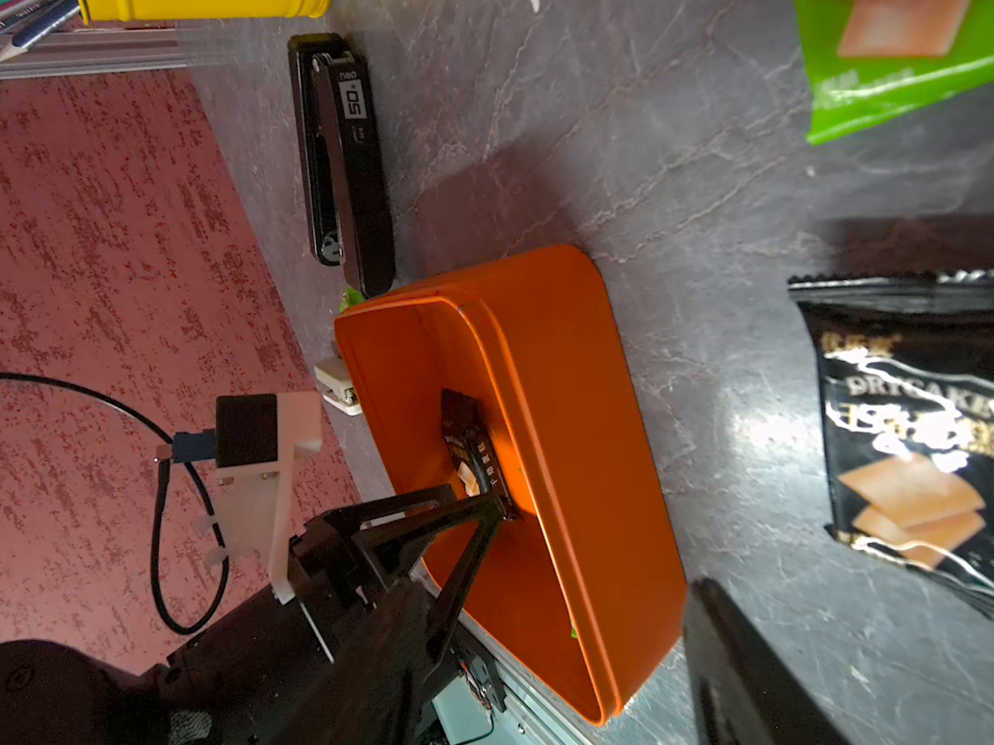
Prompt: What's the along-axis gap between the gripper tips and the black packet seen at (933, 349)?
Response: Roughly 32 mm.

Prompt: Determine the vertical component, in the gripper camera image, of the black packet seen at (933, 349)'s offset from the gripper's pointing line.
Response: 37 mm up.

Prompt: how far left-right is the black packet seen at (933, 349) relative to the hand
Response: 83 mm right.

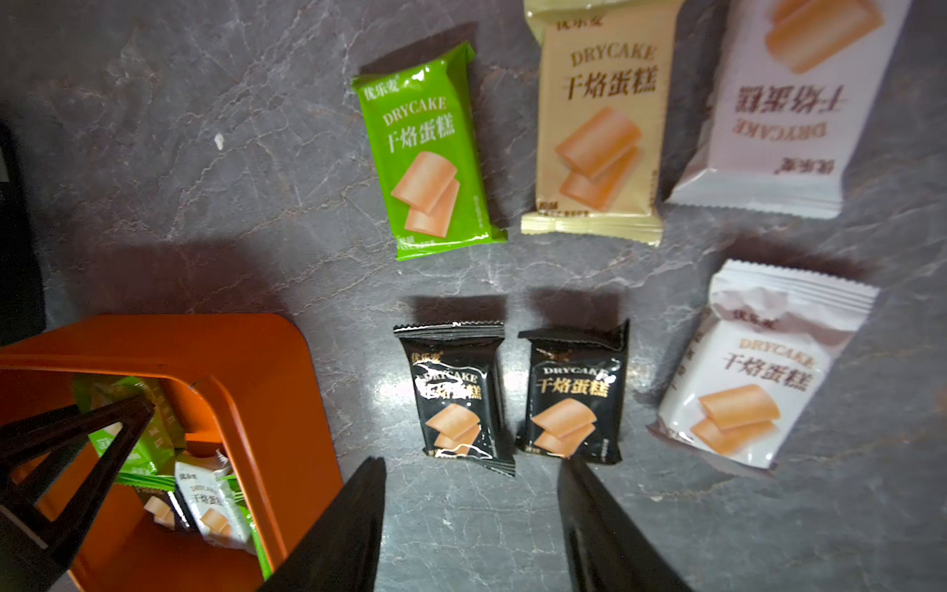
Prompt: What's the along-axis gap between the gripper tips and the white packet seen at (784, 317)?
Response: Roughly 50 mm.

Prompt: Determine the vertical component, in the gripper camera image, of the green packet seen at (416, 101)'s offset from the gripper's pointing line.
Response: 91 mm up.

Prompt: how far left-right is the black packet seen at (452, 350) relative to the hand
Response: 9 mm left.

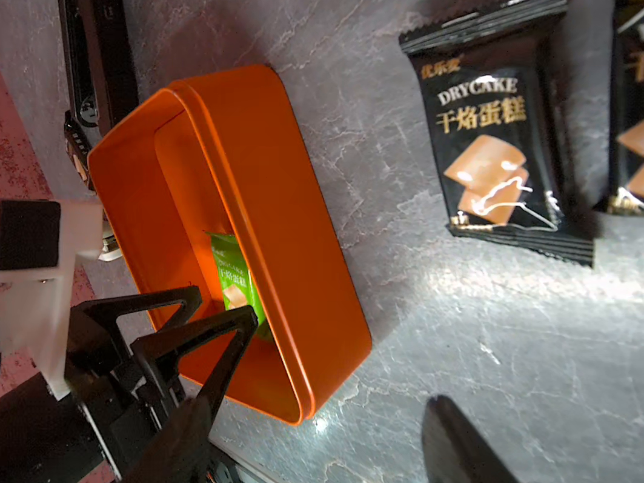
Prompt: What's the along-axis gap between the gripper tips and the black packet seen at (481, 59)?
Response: Roughly 79 mm.

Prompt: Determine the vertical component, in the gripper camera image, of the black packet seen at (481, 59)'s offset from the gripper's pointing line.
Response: 64 mm up.

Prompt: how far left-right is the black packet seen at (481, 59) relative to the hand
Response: 56 mm right.

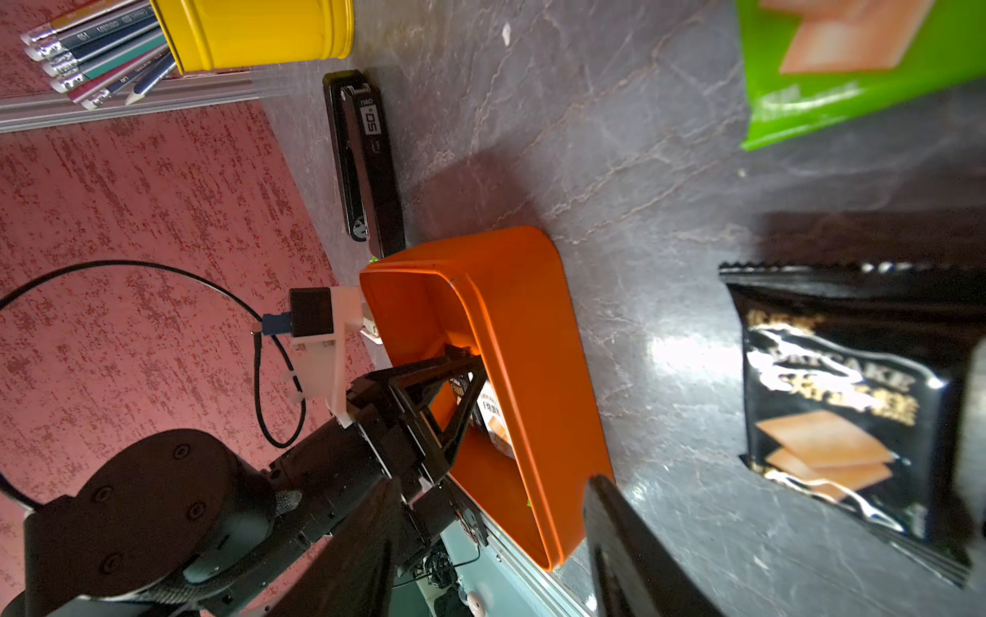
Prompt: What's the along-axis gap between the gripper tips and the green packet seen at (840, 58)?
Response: Roughly 22 mm.

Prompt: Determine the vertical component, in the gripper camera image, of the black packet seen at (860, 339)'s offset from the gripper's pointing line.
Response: 41 mm up.

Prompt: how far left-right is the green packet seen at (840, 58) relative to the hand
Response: 72 mm right.

